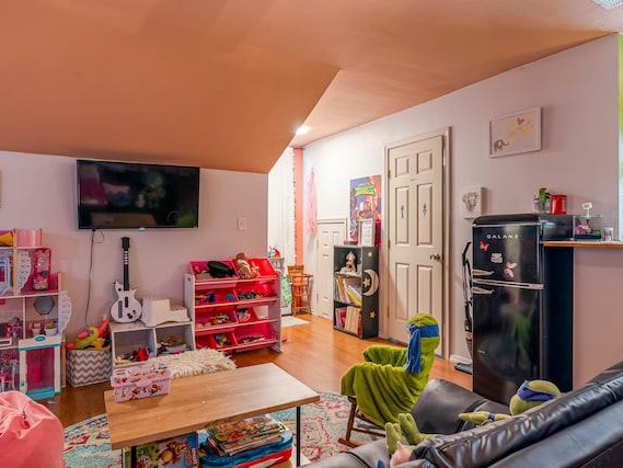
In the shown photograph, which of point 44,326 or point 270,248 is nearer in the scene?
point 44,326

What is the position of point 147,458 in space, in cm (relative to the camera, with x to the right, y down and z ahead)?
(-71, 97, 177)

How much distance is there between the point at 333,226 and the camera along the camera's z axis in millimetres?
5517

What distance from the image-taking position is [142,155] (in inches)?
147

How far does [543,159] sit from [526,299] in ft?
3.69

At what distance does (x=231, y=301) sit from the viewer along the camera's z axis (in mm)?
3859

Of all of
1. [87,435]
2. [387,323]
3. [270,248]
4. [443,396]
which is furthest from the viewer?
[270,248]

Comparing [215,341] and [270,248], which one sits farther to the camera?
[270,248]

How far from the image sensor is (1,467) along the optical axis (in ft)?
4.65

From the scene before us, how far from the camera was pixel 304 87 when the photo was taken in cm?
339

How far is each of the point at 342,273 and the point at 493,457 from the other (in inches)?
160

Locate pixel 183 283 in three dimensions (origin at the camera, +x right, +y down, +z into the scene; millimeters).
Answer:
(-1231, 475, 3942)

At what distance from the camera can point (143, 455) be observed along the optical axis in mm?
1773

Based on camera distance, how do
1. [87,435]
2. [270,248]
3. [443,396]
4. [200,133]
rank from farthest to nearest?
[270,248]
[200,133]
[87,435]
[443,396]

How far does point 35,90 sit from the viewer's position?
114 inches

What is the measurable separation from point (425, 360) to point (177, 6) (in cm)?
243

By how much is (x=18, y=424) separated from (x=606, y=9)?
354cm

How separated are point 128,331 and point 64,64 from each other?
2140 mm

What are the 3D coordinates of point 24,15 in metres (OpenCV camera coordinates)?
(-1.66, -1.27, 2.40)

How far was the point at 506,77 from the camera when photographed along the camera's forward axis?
3305 millimetres

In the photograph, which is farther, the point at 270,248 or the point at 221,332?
the point at 270,248

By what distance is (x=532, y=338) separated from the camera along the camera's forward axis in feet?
8.68

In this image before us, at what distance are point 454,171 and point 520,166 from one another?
25.6 inches
